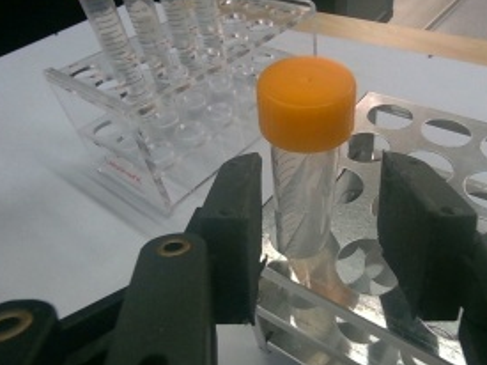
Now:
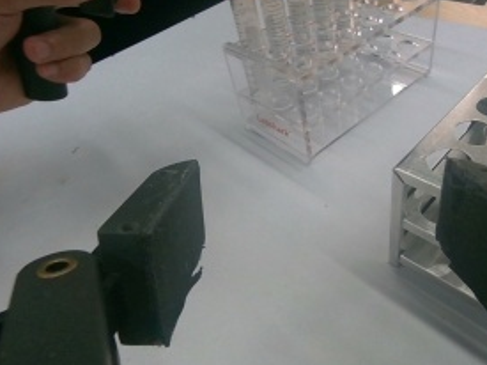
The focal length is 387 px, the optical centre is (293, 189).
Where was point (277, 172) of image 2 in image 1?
[130, 228]
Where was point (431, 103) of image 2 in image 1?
hidden
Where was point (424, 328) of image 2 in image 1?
out of view
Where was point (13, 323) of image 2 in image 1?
on the gripper
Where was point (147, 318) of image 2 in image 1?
on the gripper
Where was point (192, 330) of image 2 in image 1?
out of view
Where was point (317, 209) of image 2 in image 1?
hidden
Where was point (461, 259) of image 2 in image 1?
on the gripper
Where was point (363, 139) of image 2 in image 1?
hidden
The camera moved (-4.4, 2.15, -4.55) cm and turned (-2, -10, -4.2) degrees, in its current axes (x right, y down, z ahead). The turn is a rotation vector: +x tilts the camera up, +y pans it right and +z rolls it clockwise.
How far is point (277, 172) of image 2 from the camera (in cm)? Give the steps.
Match in image 1: (130, 228)
Lens distortion: small
Corrected for the turn = (130, 228) rotated by (2, 10, 4.2) degrees = (203, 204)
Disparity in x = 203 - 277 = -74 px
Pixels from centre = 203 - 293 = -90 px
Depth = (focal length * move right - pixels from centre * move ahead) / disparity = (387 * (-4.4) - (-90) * (-4.55)) / (-74) = (-1702.8 - 409.5) / (-74) = -2112.3 / (-74) = 28.5 cm
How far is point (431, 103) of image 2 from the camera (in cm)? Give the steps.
Match in image 1: hidden, so can't triangulate
Estimated depth ~ 31.5 cm
